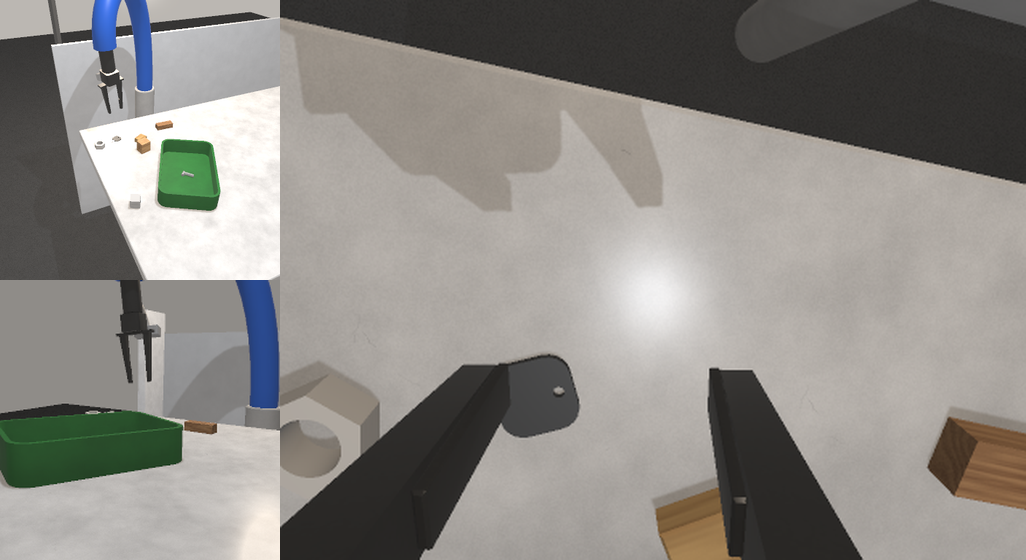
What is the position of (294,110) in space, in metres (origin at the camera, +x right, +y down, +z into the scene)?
(-0.108, -0.051, 0.172)

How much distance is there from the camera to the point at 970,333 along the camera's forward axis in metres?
0.211

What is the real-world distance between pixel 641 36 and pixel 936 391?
0.844 meters

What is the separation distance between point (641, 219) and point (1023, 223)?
13.8 centimetres

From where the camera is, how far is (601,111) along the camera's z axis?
179 mm

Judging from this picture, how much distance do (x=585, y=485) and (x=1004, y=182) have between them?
187mm

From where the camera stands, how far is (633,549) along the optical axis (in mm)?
222

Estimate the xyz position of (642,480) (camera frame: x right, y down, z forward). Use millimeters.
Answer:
(-4, 76, 215)

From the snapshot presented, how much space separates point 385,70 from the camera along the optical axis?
0.171m

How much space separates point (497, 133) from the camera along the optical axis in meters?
0.178

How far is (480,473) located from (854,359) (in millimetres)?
144

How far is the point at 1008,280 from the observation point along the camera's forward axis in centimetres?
20.7

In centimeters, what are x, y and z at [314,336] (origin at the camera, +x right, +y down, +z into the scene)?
(-11.2, 1.9, 19.0)

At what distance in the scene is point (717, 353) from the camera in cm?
20.4

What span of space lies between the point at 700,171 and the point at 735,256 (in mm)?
32

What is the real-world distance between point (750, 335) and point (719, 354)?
0.043 feet

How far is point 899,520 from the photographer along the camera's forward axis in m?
0.230

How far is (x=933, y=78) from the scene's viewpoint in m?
0.982
